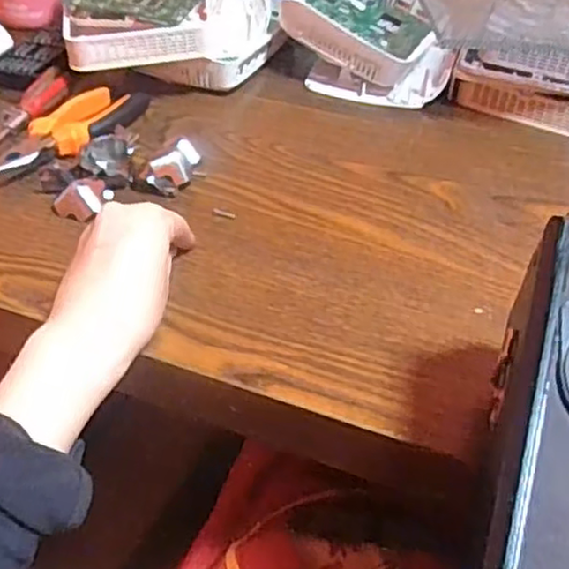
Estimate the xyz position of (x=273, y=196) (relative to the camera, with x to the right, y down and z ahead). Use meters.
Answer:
(-0.008, -0.062, 0.499)

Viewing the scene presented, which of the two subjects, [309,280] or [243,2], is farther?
[243,2]

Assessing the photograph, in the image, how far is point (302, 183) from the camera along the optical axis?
1.693ft

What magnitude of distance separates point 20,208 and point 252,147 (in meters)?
0.180

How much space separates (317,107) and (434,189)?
0.150 meters

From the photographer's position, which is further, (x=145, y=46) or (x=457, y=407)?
(x=145, y=46)

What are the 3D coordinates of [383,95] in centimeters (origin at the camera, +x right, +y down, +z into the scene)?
(8.5, -16.2, 61.2)

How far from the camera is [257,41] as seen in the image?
63.6 cm

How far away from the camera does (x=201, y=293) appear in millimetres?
413

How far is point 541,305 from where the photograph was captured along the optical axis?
271mm

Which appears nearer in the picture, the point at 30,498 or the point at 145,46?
the point at 30,498

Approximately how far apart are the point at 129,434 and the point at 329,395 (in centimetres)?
75.8

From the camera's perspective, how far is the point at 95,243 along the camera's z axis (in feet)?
1.189

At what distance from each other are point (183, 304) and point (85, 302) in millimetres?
66

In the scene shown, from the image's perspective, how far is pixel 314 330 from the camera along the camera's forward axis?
39.8 centimetres

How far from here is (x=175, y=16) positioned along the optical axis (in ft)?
1.819

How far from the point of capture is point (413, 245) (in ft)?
1.527

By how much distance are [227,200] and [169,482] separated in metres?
0.658

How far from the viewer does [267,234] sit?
0.462 m

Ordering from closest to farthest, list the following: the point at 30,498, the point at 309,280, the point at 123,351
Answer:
the point at 30,498, the point at 123,351, the point at 309,280

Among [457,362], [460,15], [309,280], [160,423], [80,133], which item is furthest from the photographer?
[160,423]

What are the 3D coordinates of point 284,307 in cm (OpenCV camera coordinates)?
(0.0, 1.3, 41.1)

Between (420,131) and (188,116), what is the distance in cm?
19.2
